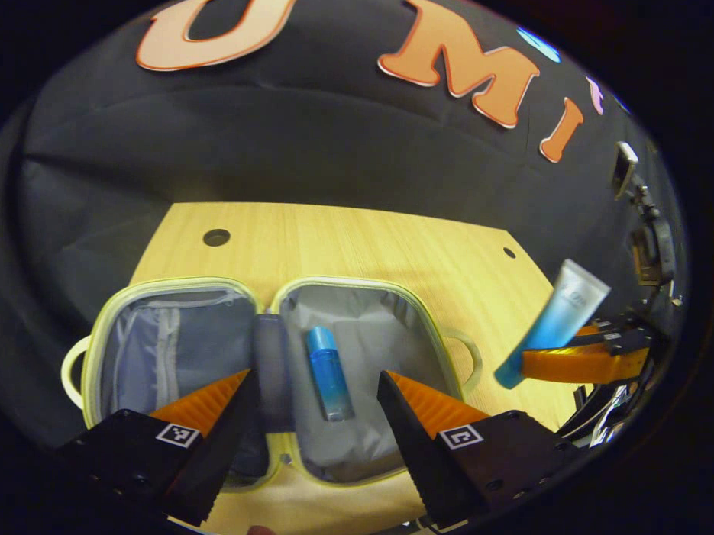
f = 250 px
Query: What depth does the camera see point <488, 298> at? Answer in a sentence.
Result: From the viewpoint of this photo, point <488, 298> is 52.3 centimeters away.
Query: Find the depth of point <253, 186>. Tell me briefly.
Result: The depth at point <253, 186> is 48.8 centimeters.
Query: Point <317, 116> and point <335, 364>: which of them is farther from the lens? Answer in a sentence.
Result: Of point <317, 116> and point <335, 364>, the camera is farther from point <317, 116>.
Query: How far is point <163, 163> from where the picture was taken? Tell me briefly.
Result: The camera is separated from point <163, 163> by 34.6 centimeters.
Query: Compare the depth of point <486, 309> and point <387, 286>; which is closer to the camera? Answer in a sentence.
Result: Out of point <486, 309> and point <387, 286>, closest to the camera is point <387, 286>.
